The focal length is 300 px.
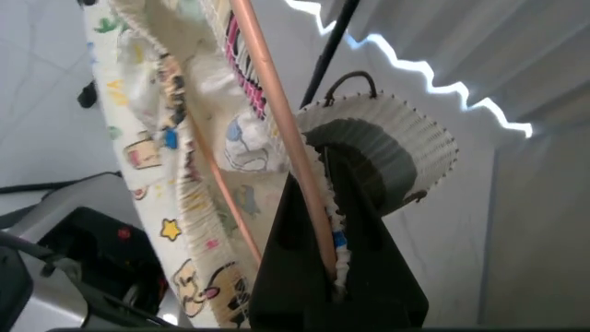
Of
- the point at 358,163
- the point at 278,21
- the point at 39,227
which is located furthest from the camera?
the point at 278,21

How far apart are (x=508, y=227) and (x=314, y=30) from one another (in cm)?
116.7

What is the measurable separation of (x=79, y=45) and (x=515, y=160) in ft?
6.083

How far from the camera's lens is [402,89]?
4.512 ft

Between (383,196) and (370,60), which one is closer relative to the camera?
(383,196)

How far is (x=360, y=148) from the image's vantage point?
1051mm

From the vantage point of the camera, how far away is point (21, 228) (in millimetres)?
704

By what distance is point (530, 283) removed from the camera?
3.372ft

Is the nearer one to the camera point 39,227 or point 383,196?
point 39,227

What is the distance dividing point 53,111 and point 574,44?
5.892 ft

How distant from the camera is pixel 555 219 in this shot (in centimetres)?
105.1

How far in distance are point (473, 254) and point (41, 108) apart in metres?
1.725

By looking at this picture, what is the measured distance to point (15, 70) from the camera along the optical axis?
1.056 metres

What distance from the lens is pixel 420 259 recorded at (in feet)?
3.826

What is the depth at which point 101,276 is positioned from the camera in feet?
2.444

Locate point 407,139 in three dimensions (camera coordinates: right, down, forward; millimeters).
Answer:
(343, -79, 902)

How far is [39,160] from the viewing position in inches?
38.70

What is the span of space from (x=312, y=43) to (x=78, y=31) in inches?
36.80

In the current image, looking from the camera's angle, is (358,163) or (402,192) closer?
(402,192)

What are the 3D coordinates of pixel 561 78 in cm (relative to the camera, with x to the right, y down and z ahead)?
(99.6, -32.4, 110.2)

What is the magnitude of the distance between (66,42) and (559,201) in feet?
6.289

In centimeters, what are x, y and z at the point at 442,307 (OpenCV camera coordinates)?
(56.8, 54.1, 113.2)

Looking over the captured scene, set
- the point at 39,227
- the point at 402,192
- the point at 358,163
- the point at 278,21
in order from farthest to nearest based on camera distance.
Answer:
the point at 278,21
the point at 358,163
the point at 402,192
the point at 39,227
